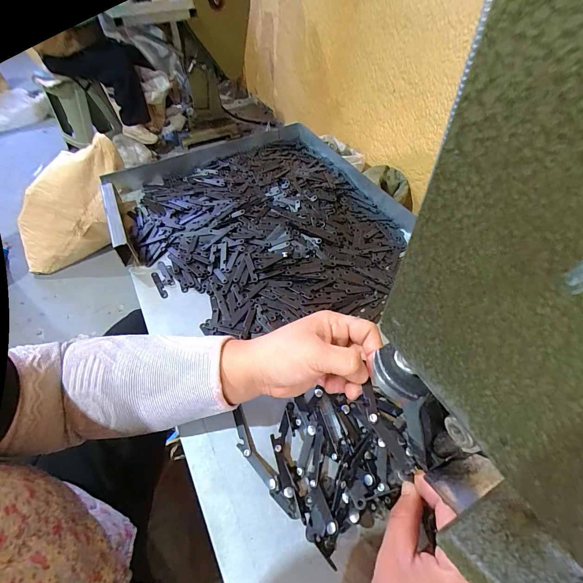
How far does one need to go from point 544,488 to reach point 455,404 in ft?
0.08

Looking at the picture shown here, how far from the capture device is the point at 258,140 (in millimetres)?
649

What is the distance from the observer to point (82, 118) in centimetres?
212.2

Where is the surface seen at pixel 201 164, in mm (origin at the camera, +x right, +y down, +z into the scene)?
(-172, -242, 613)

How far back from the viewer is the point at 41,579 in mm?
205

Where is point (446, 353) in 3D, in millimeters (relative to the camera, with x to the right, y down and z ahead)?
(42, 17, 87)

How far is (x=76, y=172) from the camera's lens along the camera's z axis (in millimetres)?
1412

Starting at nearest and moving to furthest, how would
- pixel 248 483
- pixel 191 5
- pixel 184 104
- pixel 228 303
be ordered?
pixel 248 483, pixel 228 303, pixel 191 5, pixel 184 104

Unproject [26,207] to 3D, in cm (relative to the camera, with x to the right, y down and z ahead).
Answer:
(-116.4, -36.8, 140.9)

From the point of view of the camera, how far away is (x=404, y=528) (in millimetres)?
212

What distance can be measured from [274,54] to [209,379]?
8.178 feet

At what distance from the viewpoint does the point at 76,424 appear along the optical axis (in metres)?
0.30

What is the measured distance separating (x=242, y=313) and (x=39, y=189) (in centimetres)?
152.3

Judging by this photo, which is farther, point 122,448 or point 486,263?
point 122,448

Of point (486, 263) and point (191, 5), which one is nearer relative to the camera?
point (486, 263)

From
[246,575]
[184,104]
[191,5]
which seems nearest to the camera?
[246,575]

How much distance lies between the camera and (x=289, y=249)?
45.6 centimetres

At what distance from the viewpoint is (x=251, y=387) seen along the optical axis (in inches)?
10.95

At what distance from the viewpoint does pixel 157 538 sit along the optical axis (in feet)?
1.63

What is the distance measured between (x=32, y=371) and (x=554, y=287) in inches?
14.15

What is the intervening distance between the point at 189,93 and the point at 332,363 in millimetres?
2552

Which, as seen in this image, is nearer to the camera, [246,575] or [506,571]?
[506,571]

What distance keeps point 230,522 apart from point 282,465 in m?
0.06
